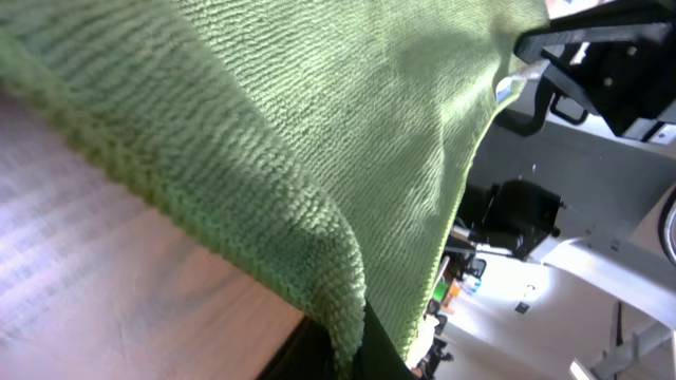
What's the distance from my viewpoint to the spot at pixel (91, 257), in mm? Approximately 110 mm.
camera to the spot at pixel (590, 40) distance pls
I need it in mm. Approximately 213 mm.
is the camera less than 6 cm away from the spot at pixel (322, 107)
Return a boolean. False
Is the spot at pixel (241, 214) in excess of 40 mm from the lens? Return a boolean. True
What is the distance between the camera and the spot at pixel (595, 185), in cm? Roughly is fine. Approximately 276 cm.
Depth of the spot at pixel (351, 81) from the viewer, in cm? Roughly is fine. Approximately 14 cm.
